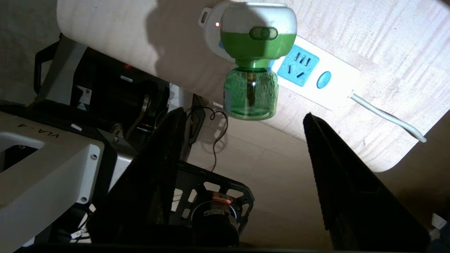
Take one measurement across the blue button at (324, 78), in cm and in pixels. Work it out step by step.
Real size ≈ 2.0 cm
Edges: (317, 86), (330, 73)
Size in pixels = √((330 - 317)² + (86 - 73)²) = 18 px
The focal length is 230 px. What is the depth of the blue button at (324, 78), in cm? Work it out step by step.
Distance = focal length × real size / size in pixels = 230 × 2.0 / 18 = 25.6 cm
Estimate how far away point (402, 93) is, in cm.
29.1
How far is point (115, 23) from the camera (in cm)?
25.2
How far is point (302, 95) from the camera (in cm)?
26.0
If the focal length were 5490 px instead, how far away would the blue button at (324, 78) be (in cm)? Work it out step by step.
Distance = focal length × real size / size in pixels = 5490 × 2.0 / 18 = 610.0 cm
